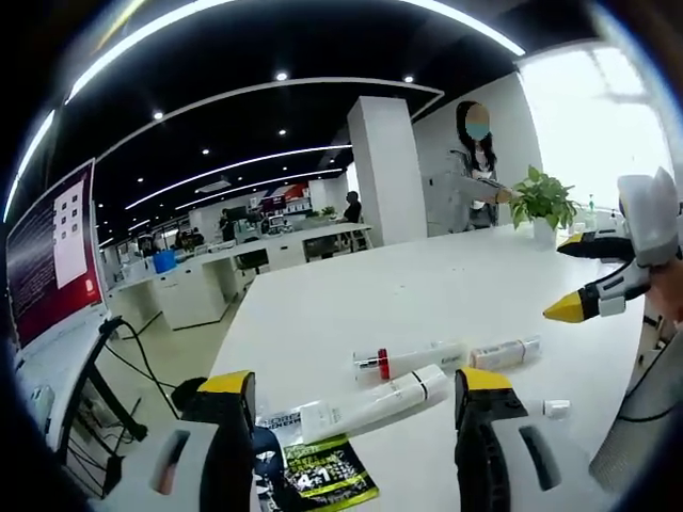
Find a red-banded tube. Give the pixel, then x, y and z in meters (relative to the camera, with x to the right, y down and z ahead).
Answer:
(411, 363), at (0.081, 0.127, 0.282)

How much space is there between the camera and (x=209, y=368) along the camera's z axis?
1.46 m

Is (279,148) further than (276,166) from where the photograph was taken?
No

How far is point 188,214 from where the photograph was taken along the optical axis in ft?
15.27

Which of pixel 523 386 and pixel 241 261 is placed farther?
pixel 241 261

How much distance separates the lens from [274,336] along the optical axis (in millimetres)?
465

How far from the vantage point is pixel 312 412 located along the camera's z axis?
9.79 inches

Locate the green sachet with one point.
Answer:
(329, 472)

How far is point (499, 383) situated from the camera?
0.08m

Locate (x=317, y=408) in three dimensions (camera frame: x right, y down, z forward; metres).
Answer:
(-0.046, 0.183, 0.257)

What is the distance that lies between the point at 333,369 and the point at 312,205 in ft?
17.33

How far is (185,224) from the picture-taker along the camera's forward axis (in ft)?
15.39

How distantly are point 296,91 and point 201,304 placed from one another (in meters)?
3.10

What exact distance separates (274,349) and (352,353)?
6.38 inches

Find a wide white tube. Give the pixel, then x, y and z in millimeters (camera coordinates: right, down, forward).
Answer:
[374,404], at (27, 161, 234)

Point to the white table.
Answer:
[353,309]

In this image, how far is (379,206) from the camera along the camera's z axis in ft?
8.94

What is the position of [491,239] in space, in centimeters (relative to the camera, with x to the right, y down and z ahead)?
(73.6, -16.1, 101.8)

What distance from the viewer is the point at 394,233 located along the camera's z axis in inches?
111.94

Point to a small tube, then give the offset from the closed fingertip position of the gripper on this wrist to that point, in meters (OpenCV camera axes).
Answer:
(506, 352), offset (0.220, 0.066, 0.123)

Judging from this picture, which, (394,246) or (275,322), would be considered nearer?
(275,322)

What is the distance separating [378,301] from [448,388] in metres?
0.33
